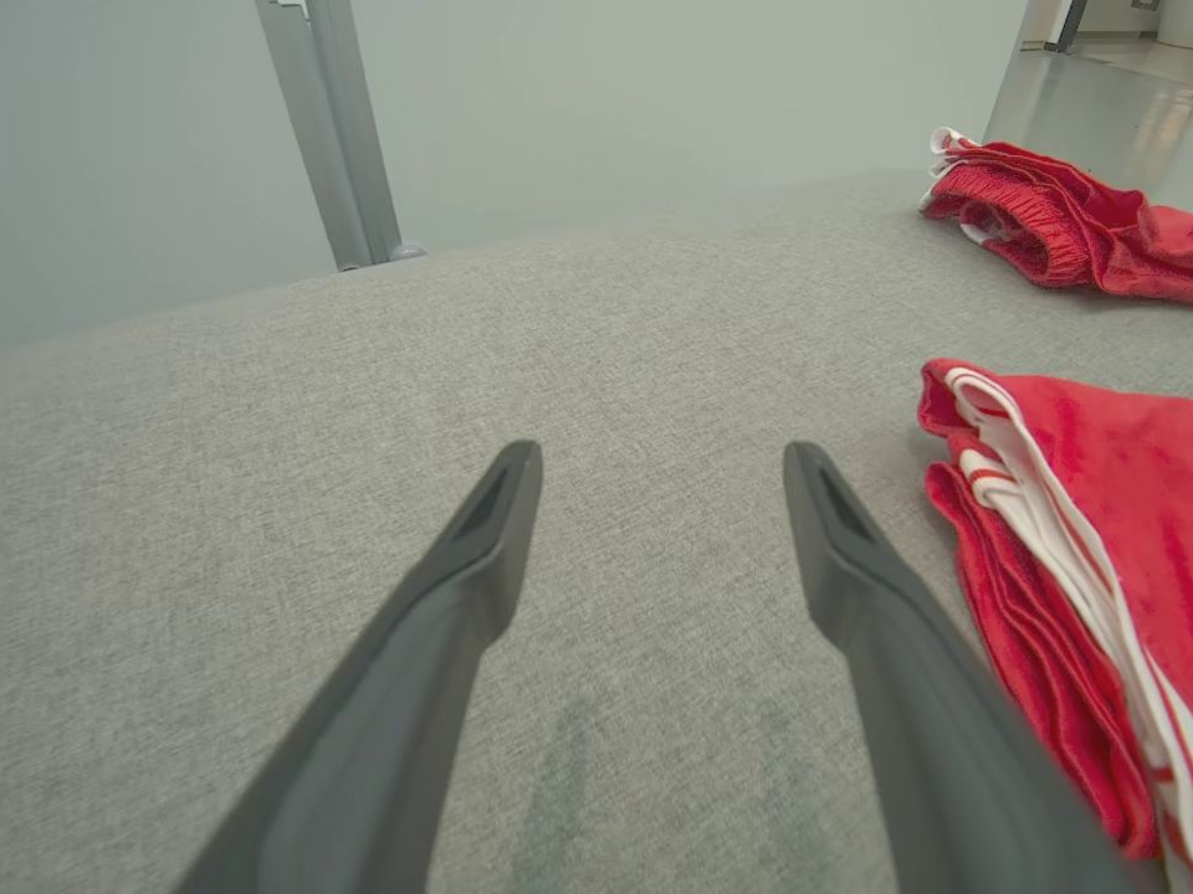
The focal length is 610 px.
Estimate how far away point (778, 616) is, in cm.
16.9
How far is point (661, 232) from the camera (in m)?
0.383
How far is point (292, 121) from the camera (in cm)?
53.3
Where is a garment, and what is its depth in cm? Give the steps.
Location: (1076, 231)
Opposite edges: (1073, 285), (1112, 189)
Size in pixels = √((1112 − 1073)² + (285 − 189)²) = 104 px
True size ≈ 5.2 cm
Distance from the camera = focal length × true size ÷ size in pixels = 610 × 5.2 ÷ 104 = 30.5 cm
